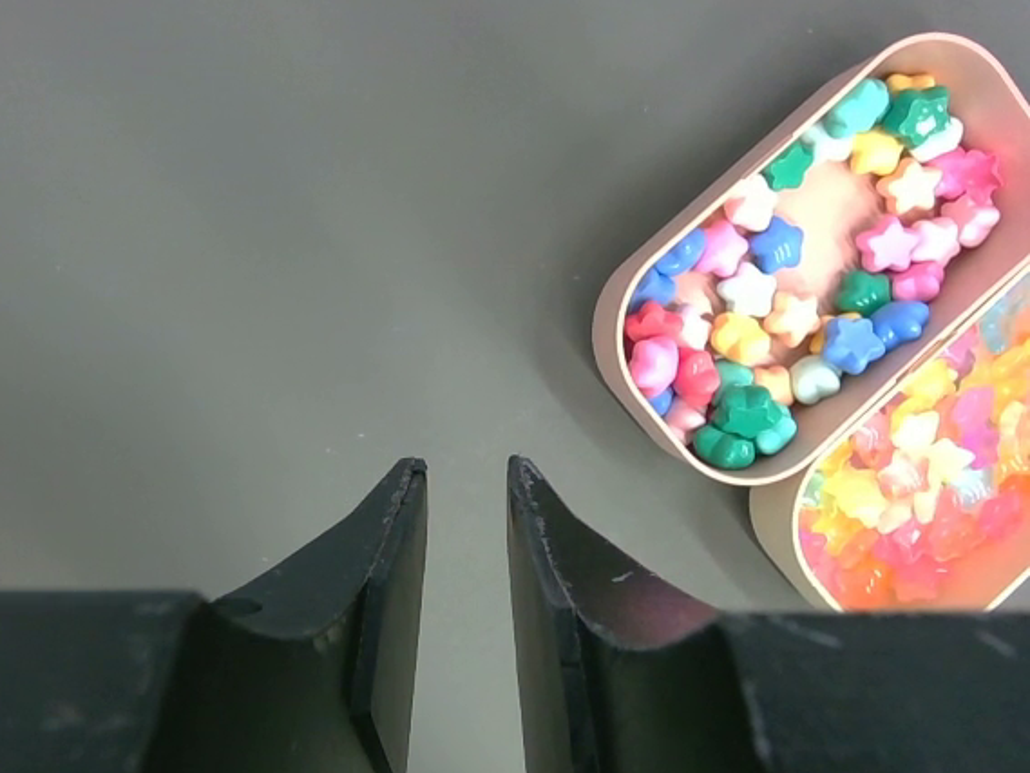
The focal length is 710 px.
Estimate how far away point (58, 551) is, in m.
0.28
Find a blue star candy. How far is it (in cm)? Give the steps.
Location: (773, 247)
Opposite edges: (758, 266), (799, 228)
Apparent span = sqrt((799 - 758)^2 + (266 - 228)^2) = 56 px
Physical span ≈ 2.2 cm
Distance from the camera = focal length * physical span / apparent span = 710 * 2.2 / 56 = 27.9 cm
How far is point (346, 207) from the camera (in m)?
0.28
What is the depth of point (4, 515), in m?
0.28
